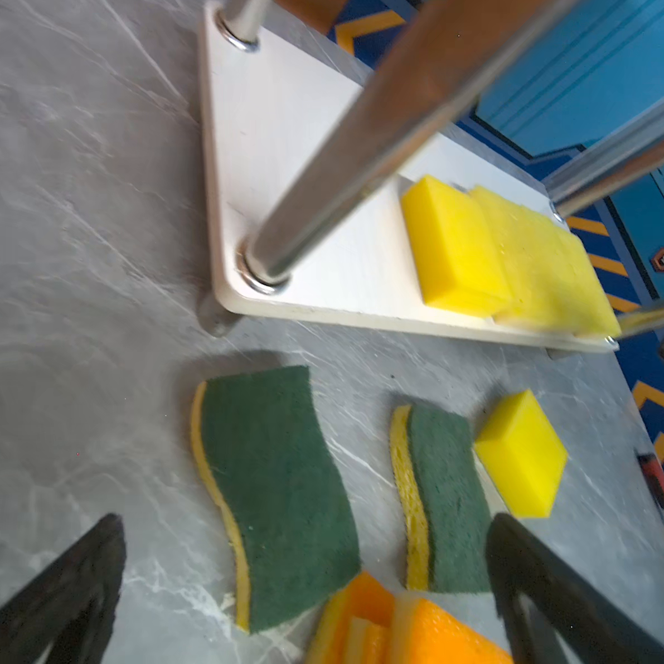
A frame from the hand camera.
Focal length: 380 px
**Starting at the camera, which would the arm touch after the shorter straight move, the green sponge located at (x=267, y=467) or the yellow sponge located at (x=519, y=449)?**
the green sponge

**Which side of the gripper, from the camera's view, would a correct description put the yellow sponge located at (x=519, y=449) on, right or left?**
right

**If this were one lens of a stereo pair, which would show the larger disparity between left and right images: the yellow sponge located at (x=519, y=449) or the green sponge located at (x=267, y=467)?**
the green sponge

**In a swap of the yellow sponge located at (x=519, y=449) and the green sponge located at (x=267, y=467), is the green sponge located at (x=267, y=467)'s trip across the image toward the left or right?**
right

